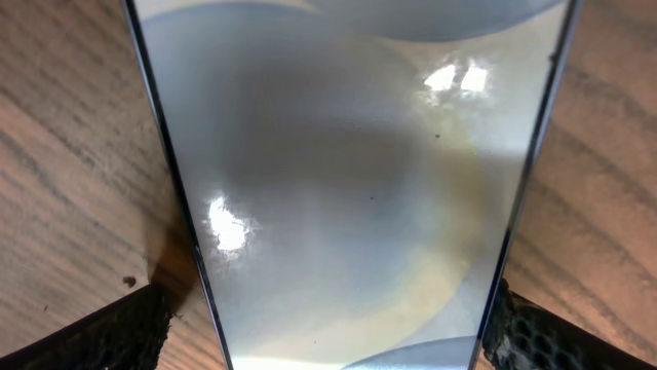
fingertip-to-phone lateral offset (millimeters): right by 6
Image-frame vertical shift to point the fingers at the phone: up
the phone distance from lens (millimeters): 67
